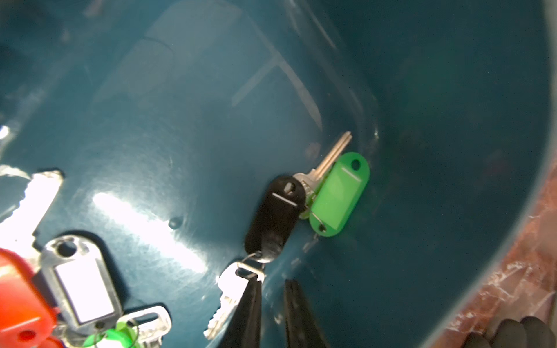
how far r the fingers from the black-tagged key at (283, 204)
~3.8 cm
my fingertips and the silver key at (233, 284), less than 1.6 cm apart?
no
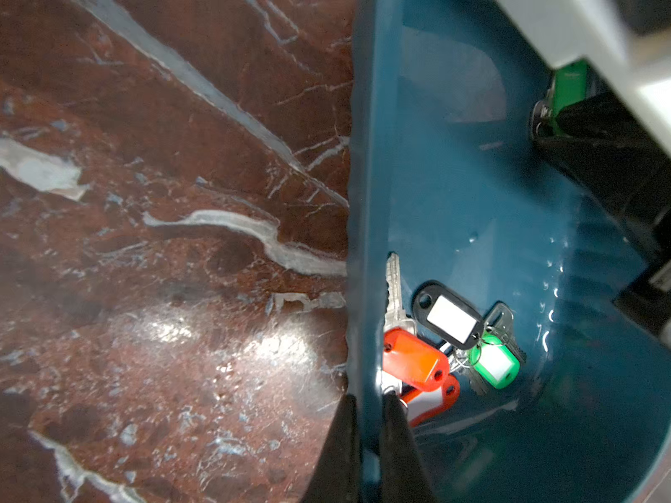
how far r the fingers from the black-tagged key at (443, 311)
~6.7 cm
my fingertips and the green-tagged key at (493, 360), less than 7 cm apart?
no
